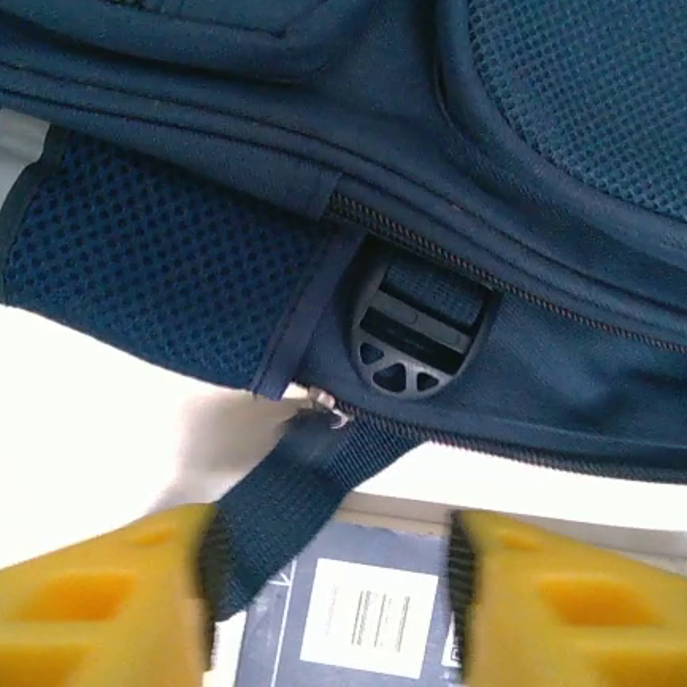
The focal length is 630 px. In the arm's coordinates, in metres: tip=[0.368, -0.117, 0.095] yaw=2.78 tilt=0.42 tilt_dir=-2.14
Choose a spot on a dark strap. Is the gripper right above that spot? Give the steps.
Dark strap: at (348, 456)
Spot straight below the gripper: (312, 428)
Offset right in the image ≈ 0.010 m
Offset up in the image ≈ -0.008 m
Image right, in the arm's axes = (cos(yaw), sin(yaw)) = (cos(2.78), sin(2.78)) = (-0.935, 0.354)
Image up, in the arm's axes = (-sin(yaw), cos(yaw)) = (-0.354, -0.935)
Move = offset right × image right + offset up × image up = 0.010 × (-0.935, 0.354) + (-0.008) × (-0.354, -0.935) = (-0.007, 0.011) m
Target = tip + move = (0.368, -0.117) + (-0.007, 0.011) = (0.361, -0.106) m
Distance to move = √((-0.007)² + 0.011²) = 0.013 m
Lined up (within 0.02 m)? 0.013 < 0.02, so yes
